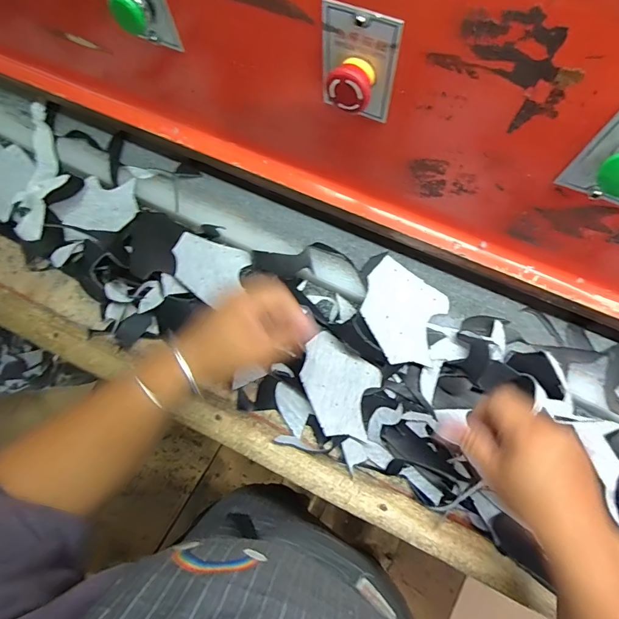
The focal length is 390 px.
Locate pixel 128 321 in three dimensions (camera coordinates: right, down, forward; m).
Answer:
(-0.229, 0.016, 0.492)

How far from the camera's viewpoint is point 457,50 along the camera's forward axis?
10.48 inches

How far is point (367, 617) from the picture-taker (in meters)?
0.254

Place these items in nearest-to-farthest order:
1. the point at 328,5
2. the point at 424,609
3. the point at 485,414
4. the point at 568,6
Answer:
the point at 568,6 < the point at 328,5 < the point at 485,414 < the point at 424,609

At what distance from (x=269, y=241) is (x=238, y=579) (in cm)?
38.3

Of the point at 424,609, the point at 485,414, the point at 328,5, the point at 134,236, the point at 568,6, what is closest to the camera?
the point at 568,6

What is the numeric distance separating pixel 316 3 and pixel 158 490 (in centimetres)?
130.5

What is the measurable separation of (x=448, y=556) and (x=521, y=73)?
1.389 feet

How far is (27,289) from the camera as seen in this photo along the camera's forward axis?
52.1 cm

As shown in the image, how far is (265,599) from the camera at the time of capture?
227mm

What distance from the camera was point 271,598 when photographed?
22.9 cm

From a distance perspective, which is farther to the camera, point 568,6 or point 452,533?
point 452,533

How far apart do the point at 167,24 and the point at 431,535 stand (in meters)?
0.559

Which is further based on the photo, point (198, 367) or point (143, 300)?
point (143, 300)

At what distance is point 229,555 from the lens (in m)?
0.260

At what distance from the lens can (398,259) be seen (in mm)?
505

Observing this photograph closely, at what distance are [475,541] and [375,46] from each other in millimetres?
460

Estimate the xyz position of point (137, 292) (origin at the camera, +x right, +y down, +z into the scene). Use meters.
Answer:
(-0.220, -0.021, 0.497)

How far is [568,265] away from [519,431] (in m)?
0.309

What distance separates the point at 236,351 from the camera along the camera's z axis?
34.2 cm

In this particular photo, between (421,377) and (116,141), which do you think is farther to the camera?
(116,141)

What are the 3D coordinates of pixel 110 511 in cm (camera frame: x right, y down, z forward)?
(-58.6, 59.5, 114.3)

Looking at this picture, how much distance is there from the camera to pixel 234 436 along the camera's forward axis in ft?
1.410
